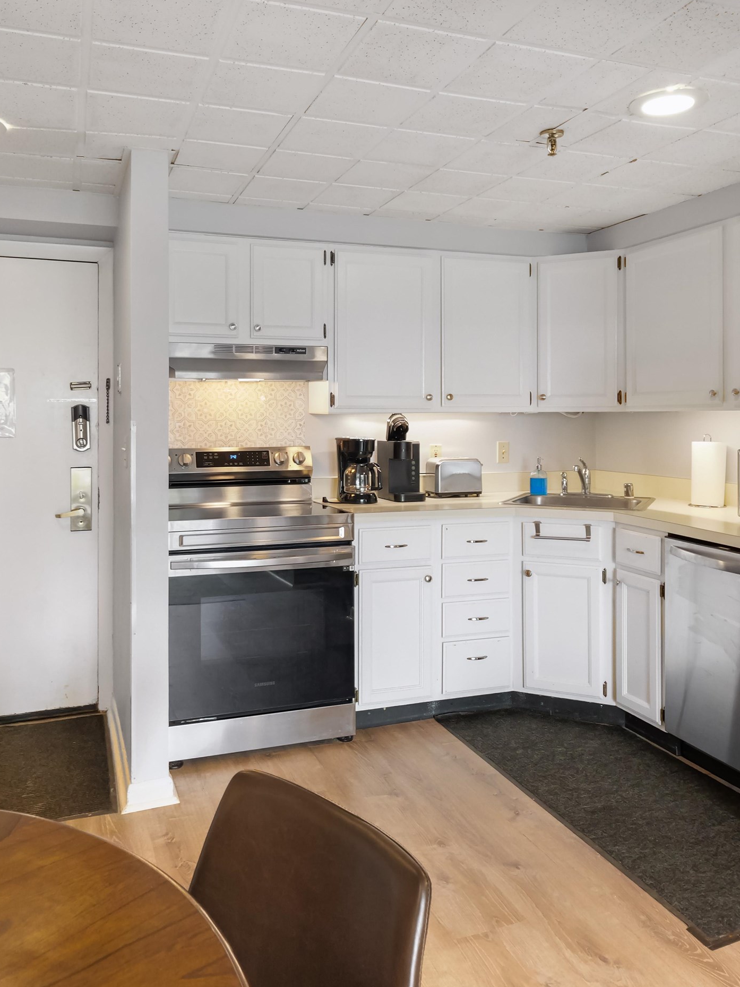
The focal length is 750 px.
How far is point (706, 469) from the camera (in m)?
3.21
